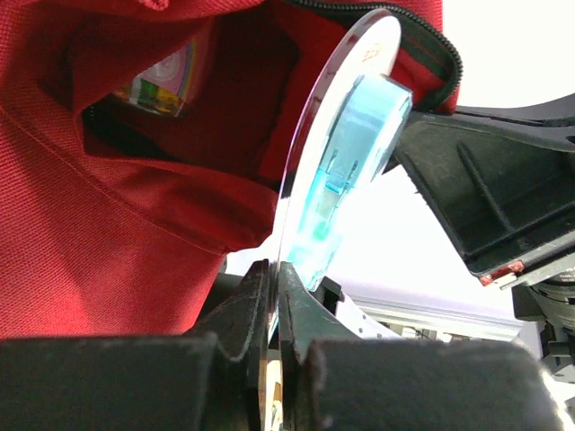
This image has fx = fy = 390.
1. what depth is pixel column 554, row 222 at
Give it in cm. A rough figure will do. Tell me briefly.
About 17 cm from the camera.
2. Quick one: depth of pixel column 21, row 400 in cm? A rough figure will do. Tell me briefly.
About 3 cm.
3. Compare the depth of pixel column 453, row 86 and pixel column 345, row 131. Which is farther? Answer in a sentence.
Pixel column 453, row 86 is further.
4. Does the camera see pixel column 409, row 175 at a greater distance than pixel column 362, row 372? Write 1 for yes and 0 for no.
1
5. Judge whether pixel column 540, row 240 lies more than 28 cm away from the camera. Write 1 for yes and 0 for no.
0
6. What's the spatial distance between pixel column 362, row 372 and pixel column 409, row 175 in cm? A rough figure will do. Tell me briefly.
Around 15 cm, point to point.
